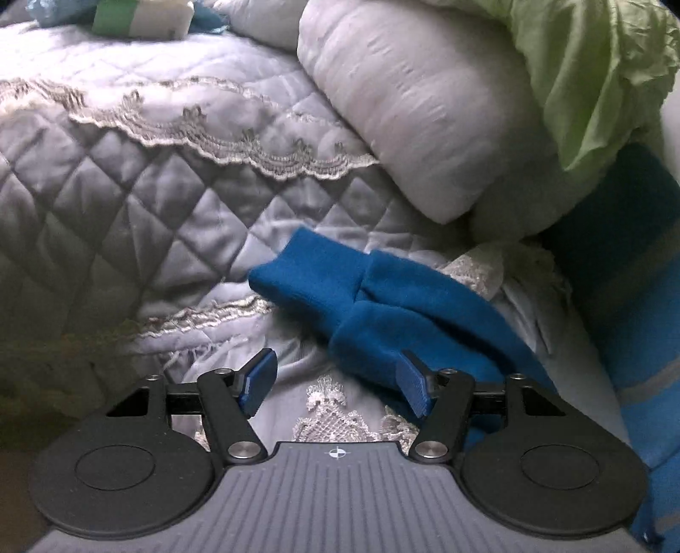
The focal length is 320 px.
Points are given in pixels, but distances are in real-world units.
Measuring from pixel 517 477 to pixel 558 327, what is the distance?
0.405 metres

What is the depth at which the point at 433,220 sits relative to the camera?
0.284 meters

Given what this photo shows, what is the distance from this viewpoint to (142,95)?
0.487ft

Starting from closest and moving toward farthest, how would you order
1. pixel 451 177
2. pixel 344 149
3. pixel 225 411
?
pixel 225 411 < pixel 451 177 < pixel 344 149

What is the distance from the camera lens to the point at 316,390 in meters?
0.167

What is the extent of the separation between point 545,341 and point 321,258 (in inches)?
11.15

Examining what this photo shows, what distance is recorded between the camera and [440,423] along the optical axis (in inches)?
2.74

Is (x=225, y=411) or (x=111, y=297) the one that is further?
(x=111, y=297)

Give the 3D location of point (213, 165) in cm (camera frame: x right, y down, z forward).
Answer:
(-7.8, -7.6, 17.9)

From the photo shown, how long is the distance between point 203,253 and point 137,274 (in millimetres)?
44

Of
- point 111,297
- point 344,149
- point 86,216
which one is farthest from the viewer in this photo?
point 344,149

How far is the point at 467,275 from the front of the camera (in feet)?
0.797

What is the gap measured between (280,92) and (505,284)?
11.34 inches

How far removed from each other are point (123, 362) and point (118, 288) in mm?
51

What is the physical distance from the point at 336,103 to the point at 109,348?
291mm

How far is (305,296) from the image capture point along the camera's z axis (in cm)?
17.6

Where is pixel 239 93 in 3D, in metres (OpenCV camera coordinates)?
(-0.074, -0.146, 0.199)

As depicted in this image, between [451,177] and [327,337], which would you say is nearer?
[327,337]

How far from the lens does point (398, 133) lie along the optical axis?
0.767ft

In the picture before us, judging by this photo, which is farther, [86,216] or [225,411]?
[86,216]

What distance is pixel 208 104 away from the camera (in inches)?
6.94

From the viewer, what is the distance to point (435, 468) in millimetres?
53

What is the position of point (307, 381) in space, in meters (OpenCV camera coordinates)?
(-0.016, 0.053, 0.168)
